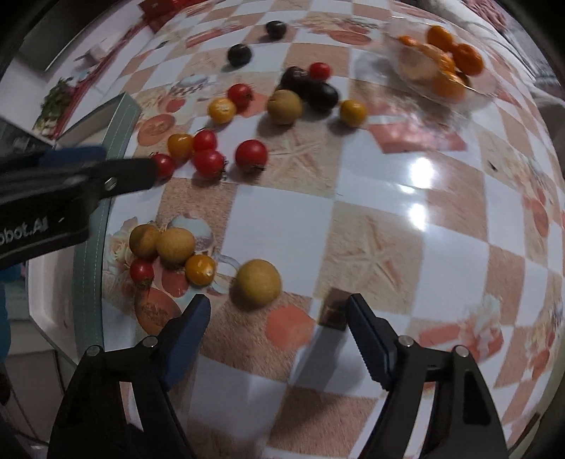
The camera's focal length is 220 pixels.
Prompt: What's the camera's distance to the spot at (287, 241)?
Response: 5.3 inches

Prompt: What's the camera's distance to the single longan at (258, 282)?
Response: 4.4 inches

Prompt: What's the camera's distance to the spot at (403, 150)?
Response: 5.1 inches

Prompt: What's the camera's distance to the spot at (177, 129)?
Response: 6.6 inches

